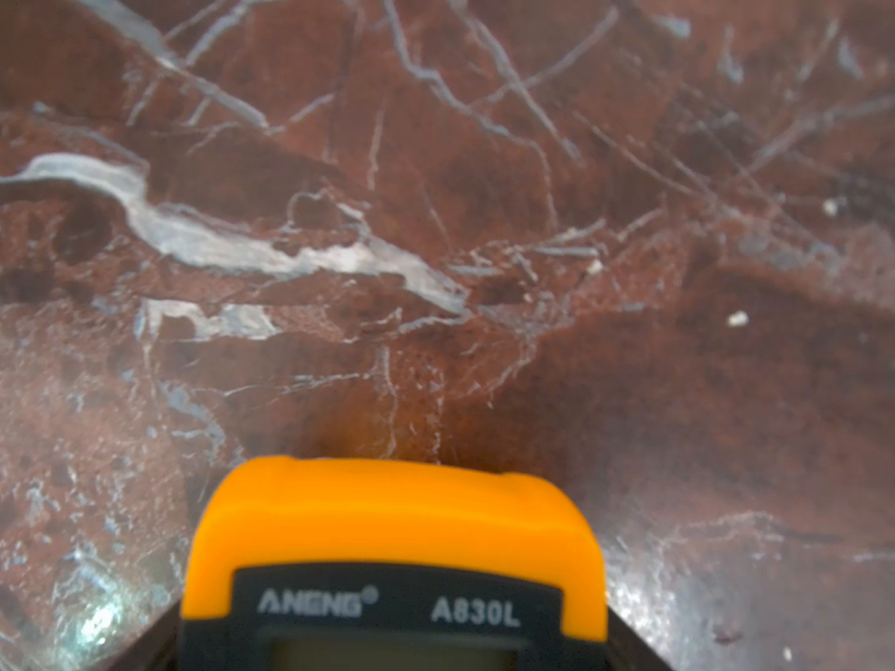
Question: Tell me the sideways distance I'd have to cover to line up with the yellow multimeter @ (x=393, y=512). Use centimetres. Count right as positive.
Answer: 0.1

